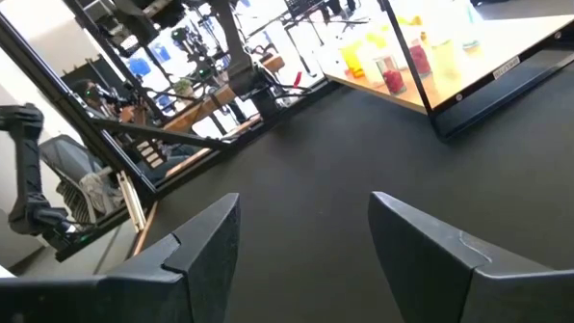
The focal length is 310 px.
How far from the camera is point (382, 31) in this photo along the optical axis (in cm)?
51.3

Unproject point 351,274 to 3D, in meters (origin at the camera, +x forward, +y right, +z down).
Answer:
(0.277, 0.056, 0.099)

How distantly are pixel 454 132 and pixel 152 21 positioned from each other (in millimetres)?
422

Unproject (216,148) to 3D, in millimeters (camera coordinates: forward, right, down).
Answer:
(779, -176, -34)

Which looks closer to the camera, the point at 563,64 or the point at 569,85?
the point at 569,85

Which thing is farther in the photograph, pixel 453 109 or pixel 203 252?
pixel 453 109

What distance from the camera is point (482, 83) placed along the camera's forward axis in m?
0.353

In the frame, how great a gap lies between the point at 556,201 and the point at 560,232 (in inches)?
1.20

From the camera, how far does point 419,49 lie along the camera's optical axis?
0.418 m

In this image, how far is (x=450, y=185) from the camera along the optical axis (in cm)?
30.3

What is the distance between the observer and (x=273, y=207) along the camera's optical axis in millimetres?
431

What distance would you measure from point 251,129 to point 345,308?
0.565 meters

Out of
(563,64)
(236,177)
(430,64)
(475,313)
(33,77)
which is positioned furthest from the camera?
(33,77)

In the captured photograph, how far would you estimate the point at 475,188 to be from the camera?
285 mm

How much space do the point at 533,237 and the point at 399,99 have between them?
0.234 m

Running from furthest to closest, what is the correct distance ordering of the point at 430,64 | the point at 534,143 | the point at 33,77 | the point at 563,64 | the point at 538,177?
the point at 33,77 > the point at 430,64 > the point at 563,64 > the point at 534,143 > the point at 538,177

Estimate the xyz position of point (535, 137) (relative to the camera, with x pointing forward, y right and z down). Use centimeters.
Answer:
(29.8, 23.7, -2.3)

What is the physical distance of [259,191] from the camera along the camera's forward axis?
496 millimetres

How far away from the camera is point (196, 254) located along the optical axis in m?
0.064

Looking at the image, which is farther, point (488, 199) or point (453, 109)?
point (453, 109)

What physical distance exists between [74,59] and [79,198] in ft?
9.547

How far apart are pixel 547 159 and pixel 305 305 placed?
24.4cm

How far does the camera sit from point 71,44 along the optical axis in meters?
3.018
